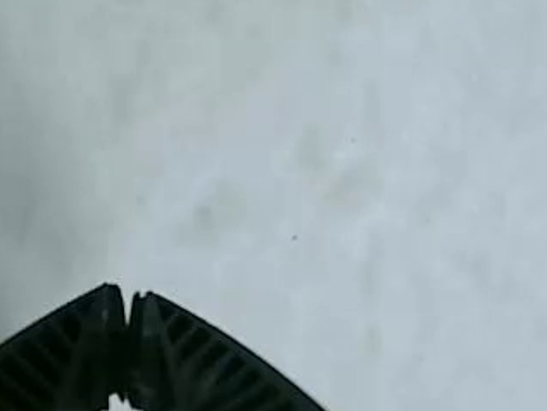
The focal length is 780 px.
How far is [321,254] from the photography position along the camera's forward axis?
0.622ft

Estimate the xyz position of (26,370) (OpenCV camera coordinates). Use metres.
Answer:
(-0.035, 0.023, 0.107)

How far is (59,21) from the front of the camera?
0.516 feet

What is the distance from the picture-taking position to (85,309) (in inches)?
4.85

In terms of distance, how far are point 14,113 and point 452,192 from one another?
116 millimetres

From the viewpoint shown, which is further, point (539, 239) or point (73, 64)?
point (539, 239)

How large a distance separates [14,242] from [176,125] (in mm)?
44

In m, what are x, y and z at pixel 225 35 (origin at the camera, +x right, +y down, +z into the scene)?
(-0.011, -0.039, 0.177)

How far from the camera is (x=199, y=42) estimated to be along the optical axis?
0.569ft

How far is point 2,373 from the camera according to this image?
0.105 m

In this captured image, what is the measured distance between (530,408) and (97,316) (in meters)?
0.150

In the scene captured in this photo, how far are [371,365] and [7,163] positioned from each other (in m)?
0.103

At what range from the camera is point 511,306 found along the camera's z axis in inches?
8.76

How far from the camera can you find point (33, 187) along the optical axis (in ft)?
0.506

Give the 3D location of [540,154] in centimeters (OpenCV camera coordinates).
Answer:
(7.4, -1.4, 22.8)

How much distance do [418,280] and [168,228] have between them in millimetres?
71

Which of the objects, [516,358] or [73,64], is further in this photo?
[516,358]

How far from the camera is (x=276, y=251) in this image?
0.183 m

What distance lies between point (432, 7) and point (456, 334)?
0.280 feet

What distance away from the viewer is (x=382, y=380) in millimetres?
200
